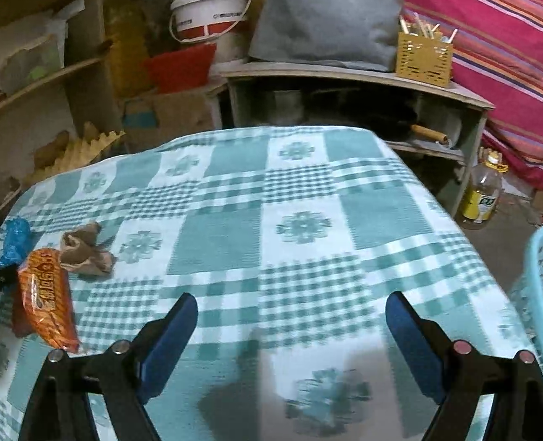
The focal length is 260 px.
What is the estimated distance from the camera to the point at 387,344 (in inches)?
5.44

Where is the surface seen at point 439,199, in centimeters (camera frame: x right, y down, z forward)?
(60.0, -7.7, 78.8)

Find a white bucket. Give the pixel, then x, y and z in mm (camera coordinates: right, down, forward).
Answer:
(210, 9), at (-221, -702, 632)

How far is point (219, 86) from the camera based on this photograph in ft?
2.059

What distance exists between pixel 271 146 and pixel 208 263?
20.9 centimetres

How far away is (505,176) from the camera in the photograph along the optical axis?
0.918 meters

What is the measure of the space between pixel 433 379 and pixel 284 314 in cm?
11.6

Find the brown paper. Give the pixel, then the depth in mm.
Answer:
(84, 250), 188 mm

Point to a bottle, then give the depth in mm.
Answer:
[481,194], 754 mm

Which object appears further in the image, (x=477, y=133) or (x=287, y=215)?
(x=477, y=133)

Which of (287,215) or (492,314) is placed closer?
(492,314)

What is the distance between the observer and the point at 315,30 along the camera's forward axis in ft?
1.911

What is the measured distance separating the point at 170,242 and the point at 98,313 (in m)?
0.097

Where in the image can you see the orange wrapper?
(46,298)

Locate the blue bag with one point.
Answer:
(14, 240)

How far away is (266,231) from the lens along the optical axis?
0.757ft

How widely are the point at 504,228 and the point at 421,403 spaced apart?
4.026ft

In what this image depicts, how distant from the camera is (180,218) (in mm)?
255

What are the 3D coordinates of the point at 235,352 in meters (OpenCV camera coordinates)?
(-0.024, 0.083, 0.148)

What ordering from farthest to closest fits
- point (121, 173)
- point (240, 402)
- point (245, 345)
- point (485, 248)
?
point (485, 248) > point (121, 173) > point (245, 345) > point (240, 402)

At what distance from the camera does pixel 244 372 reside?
0.448ft

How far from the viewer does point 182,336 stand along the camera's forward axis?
95 millimetres
